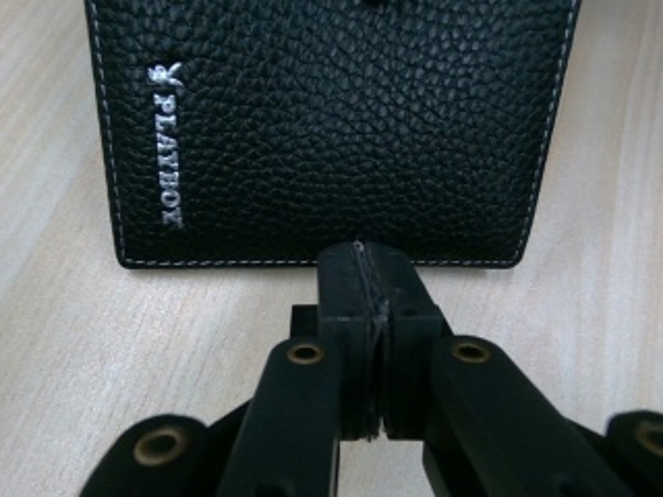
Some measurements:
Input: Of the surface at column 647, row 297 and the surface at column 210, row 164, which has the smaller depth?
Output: surface at column 210, row 164
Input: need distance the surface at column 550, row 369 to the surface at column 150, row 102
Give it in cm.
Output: 11.7
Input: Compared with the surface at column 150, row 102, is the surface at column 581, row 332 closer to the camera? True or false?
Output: false
